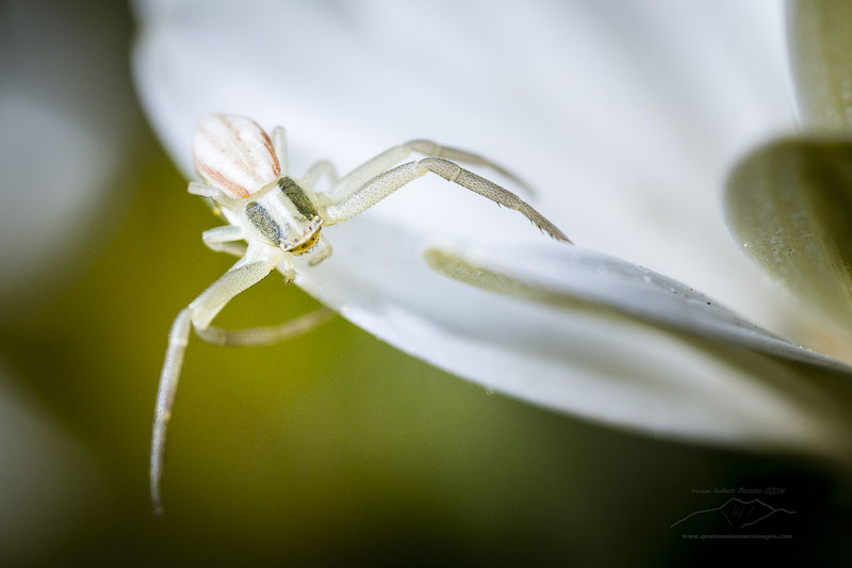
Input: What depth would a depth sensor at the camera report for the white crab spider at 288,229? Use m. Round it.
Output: 0.04m from the camera.
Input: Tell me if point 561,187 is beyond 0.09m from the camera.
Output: No
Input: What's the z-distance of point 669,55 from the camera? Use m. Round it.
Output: Close to 0.04m.
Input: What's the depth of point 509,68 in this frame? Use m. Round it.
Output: Point 509,68 sits about 0.04m away.
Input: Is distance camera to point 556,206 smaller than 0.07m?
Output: Yes
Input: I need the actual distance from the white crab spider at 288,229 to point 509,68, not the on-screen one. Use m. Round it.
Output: Roughly 0.01m.
